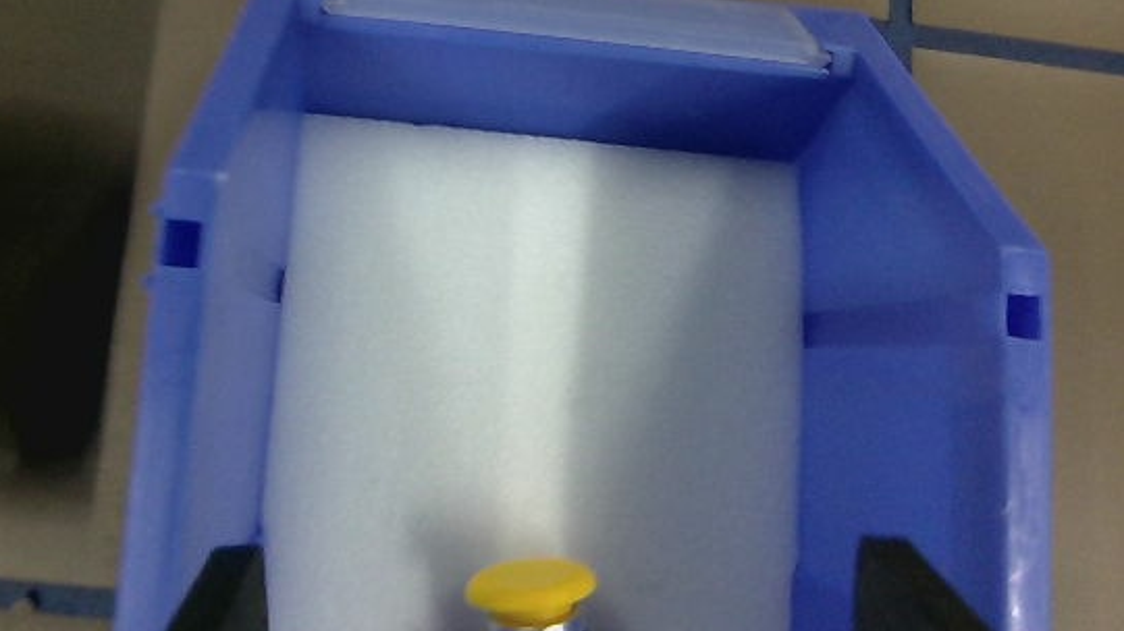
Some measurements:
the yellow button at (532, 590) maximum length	3.7 cm.
